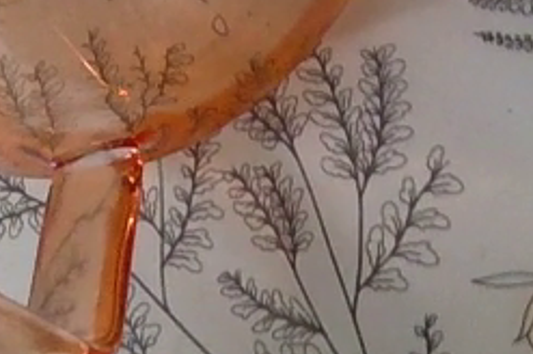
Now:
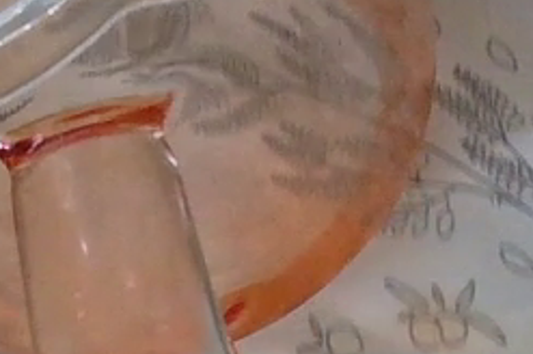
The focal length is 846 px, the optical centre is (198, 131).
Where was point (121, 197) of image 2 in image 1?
moved
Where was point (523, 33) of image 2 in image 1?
out of view
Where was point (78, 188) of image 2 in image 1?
moved
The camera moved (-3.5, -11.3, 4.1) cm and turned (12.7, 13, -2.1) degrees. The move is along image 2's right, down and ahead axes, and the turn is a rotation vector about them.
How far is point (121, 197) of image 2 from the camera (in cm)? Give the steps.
In image 1: it moved, so can't triangulate
Estimated depth ≈ 4.9 cm
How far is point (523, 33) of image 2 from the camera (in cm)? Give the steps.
In image 1: out of view, so can't triangulate
Estimated depth ≈ 14.9 cm
